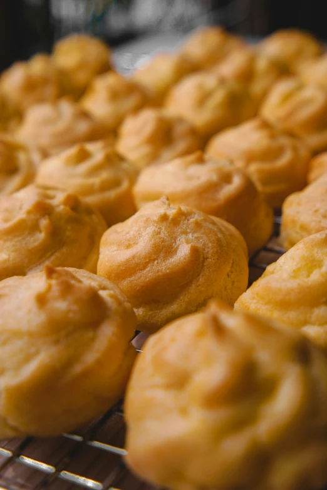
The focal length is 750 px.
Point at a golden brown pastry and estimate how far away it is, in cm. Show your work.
Pixel: (173, 261)
Edge pixels: (99, 261), (247, 261)
Span in pixels = 247 - 99 = 148 px
Physical span ≈ 5.4 cm
Depth = focal length × physical span / span in pixels = 750 × 5.4 / 148 = 27.4 cm
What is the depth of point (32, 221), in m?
0.292
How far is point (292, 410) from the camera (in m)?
0.207
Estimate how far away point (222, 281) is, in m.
0.276
